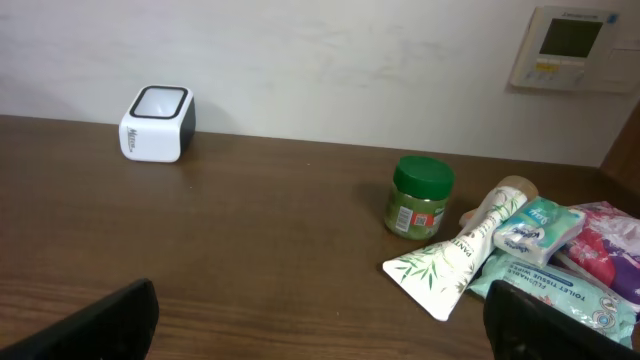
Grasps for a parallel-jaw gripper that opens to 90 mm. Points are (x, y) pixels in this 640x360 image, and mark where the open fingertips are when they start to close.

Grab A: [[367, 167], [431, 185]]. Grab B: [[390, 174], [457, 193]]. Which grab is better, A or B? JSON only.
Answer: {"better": "B", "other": "finger_hits_object"}

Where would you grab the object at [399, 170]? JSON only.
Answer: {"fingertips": [[384, 181], [457, 200]]}

